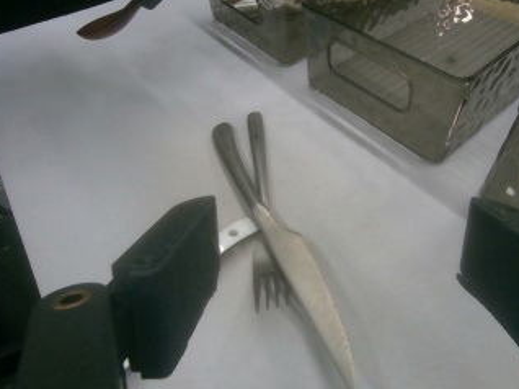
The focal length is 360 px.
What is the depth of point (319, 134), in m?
0.30
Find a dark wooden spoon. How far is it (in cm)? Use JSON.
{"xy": [100, 28], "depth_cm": 32.3}
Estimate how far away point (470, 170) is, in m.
0.27
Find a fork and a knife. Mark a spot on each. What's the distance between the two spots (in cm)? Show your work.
Fork: at (271, 283), depth ≈ 21.7 cm
Knife: at (288, 245), depth ≈ 21.9 cm
Gap in the image plane ≈ 2.5 cm
Depth gap = 21.9 − 21.7 = 0.2 cm
Straight-line distance = √(gap in the image plane² + depth gap²) = √(2.5² + 0.2²) = 2.5 cm
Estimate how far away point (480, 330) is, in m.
0.20
